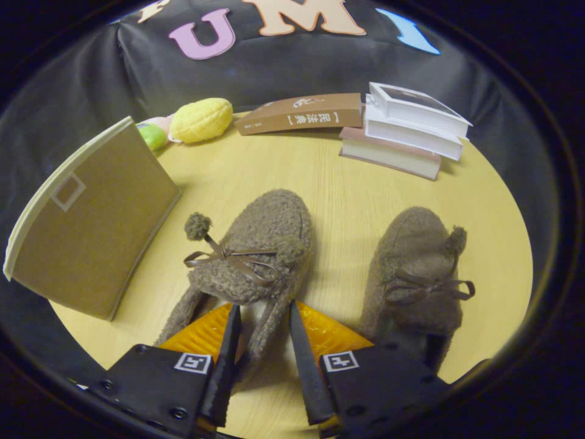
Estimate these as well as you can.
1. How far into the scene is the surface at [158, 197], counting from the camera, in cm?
25.0 centimetres.
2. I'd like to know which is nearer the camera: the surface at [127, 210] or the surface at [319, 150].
The surface at [127, 210].
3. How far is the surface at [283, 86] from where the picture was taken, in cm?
57.7 centimetres.
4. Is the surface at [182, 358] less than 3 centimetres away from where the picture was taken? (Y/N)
N.
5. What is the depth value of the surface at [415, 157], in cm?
25.5 centimetres.
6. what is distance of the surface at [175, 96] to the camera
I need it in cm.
61.5 centimetres.
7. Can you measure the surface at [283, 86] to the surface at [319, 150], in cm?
49.8 centimetres.
